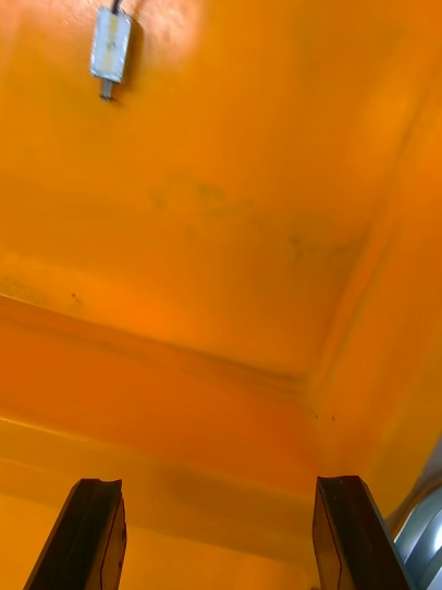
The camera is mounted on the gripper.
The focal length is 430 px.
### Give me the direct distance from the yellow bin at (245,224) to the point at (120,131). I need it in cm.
Close to 5.9 cm.

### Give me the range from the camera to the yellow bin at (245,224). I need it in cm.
Its depth is about 17.1 cm.

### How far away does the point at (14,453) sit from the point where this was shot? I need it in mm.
The point at (14,453) sits about 131 mm away.

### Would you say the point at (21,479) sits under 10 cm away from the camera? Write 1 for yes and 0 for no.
0

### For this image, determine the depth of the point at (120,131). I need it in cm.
I'd say 16.0 cm.

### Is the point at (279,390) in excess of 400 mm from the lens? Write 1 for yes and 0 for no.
0

